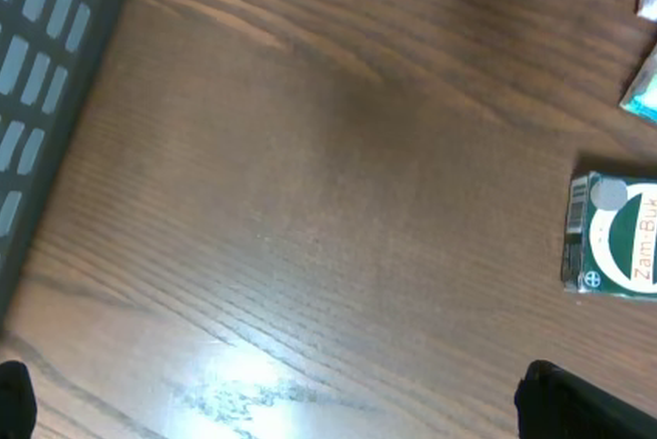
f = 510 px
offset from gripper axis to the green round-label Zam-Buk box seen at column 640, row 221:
right by 191 mm and down by 44 mm
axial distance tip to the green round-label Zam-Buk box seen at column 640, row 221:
159 mm
